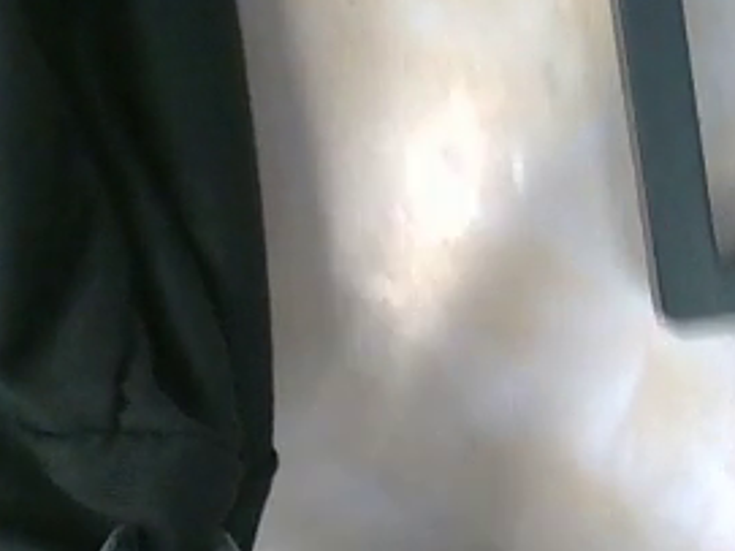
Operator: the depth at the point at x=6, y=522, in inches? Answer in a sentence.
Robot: Looking through the camera, the point at x=6, y=522 is about 6.6 in away.
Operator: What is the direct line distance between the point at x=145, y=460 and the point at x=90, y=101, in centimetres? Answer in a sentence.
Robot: In the real scene, the point at x=145, y=460 and the point at x=90, y=101 are separated by 5.0 cm, point to point.
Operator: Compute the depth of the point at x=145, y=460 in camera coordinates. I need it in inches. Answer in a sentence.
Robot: The point at x=145, y=460 has a depth from the camera of 6.0 in.
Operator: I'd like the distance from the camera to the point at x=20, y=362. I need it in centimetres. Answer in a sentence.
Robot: Seen from the camera, the point at x=20, y=362 lies at a depth of 15.4 cm.
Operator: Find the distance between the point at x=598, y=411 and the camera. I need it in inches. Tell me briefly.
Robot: The point at x=598, y=411 sits 6.5 in from the camera.
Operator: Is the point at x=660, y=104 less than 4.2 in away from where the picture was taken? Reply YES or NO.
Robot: NO
